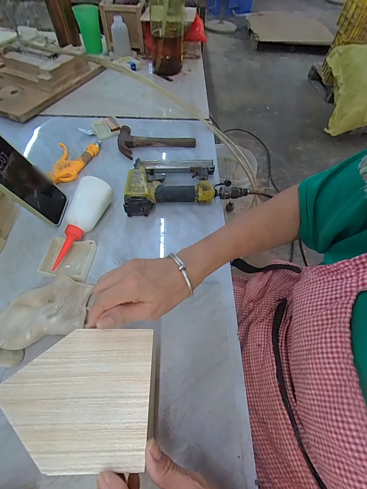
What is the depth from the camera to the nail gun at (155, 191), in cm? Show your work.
Opposite edges: (124, 192), (248, 192)
Real size parallel to the image plane ≈ 25.9 cm
Apparent size = 248 − 124 = 124 px
Focal length ≈ 240 px
Depth = focal length × real size ÷ apparent size = 240 × 25.9 ÷ 124 = 50.1 cm
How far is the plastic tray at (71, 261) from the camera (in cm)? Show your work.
Opposite edges: (44, 255), (92, 262)
Real size parallel to the image plane ≈ 8.3 cm
Apparent size = √((92 − 44)² + (262 − 255)²) = 49 px
Depth = focal length × real size ÷ apparent size = 240 × 8.3 ÷ 49 = 40.7 cm
